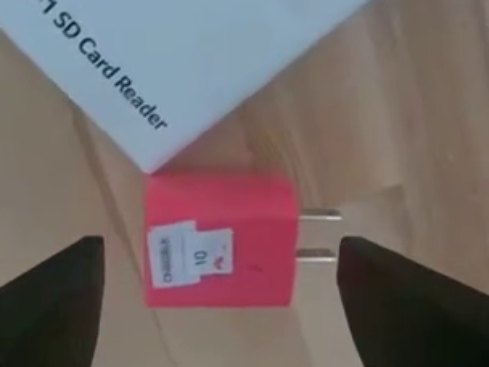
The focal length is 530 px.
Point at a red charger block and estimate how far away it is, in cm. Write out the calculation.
Pixel: (221, 253)
Endpoints: (147, 240), (296, 240)
Size in the image = 296 - 147 = 149 px
True size ≈ 3.7 cm
Distance from the camera = focal length * true size / size in the image = 530 * 3.7 / 149 = 13.2 cm
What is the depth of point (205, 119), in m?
0.135
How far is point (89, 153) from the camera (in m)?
0.156
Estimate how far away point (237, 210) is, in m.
0.129
